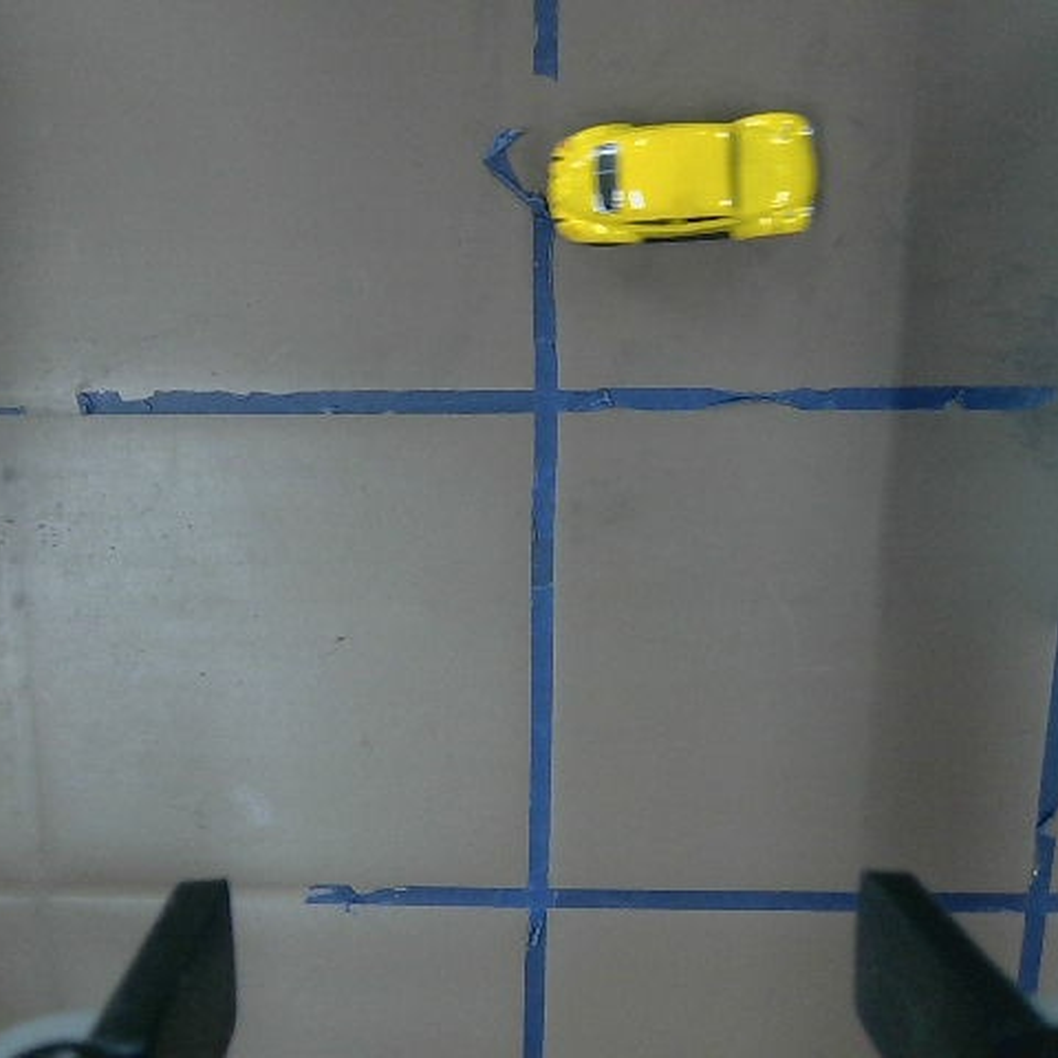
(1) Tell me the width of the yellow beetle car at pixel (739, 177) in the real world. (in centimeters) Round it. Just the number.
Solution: 5
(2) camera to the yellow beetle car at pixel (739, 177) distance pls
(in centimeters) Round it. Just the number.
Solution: 41
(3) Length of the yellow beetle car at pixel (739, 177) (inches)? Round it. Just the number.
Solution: 4
